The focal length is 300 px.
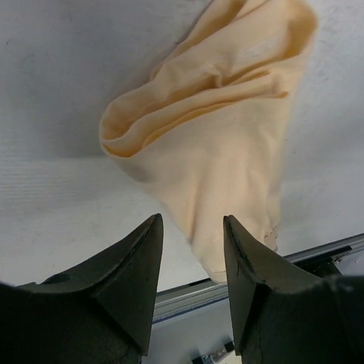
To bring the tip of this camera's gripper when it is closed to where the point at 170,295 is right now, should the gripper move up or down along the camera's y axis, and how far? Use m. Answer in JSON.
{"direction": "down", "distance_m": 0.121}

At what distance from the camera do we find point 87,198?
0.180 metres

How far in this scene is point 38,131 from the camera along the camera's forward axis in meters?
0.136

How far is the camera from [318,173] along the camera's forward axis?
0.927 ft

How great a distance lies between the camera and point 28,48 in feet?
0.362

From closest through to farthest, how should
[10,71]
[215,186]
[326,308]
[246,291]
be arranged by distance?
[326,308]
[246,291]
[10,71]
[215,186]

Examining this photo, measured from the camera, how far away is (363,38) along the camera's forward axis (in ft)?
0.564

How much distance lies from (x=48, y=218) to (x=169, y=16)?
129 mm

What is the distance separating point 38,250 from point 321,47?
0.213 m

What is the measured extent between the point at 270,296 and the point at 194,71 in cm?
10.9

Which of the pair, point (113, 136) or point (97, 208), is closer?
point (113, 136)

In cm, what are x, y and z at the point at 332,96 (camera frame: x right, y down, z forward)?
(10.5, -6.0, 20.1)

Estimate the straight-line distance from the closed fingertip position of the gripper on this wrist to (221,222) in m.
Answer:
0.073

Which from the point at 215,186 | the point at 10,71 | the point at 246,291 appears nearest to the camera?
the point at 246,291

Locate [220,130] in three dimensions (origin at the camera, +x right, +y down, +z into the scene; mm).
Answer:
(20, -27, 153)

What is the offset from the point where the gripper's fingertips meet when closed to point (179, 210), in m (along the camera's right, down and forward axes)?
(-0.008, 0.000, 0.046)

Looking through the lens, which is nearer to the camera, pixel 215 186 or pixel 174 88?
pixel 174 88

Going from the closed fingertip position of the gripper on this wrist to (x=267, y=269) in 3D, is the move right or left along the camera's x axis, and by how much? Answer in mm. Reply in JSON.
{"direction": "right", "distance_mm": 17}

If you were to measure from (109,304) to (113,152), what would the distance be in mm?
83

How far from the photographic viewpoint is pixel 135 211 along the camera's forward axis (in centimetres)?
20.8

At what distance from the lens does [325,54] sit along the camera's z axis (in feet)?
0.554

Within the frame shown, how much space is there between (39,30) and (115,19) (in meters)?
0.027

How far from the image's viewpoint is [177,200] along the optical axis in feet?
0.612

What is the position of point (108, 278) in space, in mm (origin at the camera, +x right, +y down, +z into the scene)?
(-18, 24, 74)

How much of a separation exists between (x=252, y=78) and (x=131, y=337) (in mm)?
120

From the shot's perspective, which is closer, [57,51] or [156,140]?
[57,51]

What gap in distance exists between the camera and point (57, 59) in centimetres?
11.6
